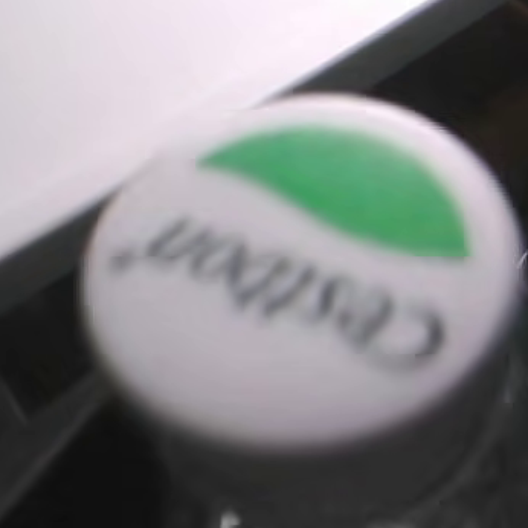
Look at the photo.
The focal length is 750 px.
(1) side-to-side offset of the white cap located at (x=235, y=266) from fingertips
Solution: 1.5 cm to the left
